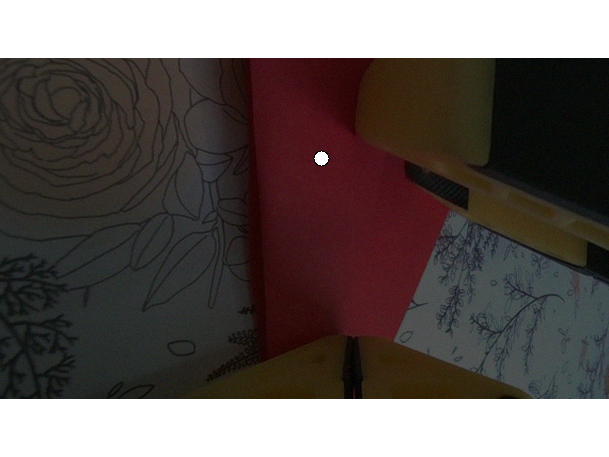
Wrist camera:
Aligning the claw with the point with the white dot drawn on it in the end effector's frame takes 0.3 inches left and 1.5 inches up.
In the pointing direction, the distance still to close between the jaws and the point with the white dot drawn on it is 0.9 inches.
